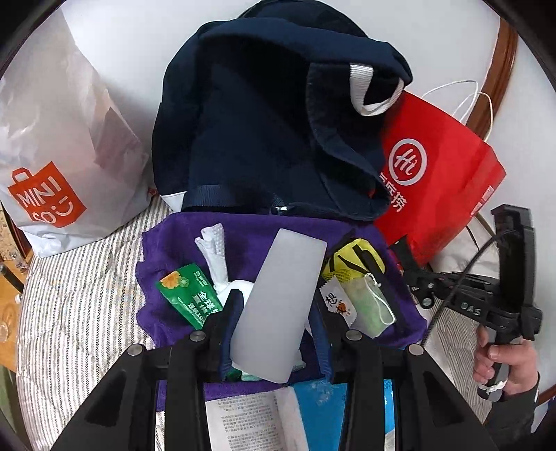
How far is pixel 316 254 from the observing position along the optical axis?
4.66 inches

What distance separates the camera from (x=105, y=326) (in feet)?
0.56

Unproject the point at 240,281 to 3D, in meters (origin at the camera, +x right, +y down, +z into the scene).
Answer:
(-0.033, 0.039, 0.199)

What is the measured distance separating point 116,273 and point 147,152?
0.589 ft

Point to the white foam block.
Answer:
[278, 305]

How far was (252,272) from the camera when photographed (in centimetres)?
26.4

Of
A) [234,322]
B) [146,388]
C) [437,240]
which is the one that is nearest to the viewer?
[146,388]

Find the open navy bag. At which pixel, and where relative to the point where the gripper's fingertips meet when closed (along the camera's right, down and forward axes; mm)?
(264, 139), offset (-15, -187, 163)

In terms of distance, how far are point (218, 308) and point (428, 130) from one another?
393mm

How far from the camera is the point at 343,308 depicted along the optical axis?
226 millimetres

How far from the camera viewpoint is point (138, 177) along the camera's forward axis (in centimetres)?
24.7

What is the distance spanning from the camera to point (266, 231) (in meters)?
0.29

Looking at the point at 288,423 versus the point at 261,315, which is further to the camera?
the point at 288,423

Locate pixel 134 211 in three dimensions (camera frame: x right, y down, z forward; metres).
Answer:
(-0.207, -0.044, 0.264)

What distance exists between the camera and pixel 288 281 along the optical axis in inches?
4.33

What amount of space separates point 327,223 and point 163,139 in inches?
10.54

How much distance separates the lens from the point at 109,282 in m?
0.20

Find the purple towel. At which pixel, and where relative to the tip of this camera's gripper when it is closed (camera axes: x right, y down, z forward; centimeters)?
[174, 239], offset (-11.8, -3.6, 10.1)

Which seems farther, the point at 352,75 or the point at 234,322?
the point at 352,75

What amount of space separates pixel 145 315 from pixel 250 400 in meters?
0.13
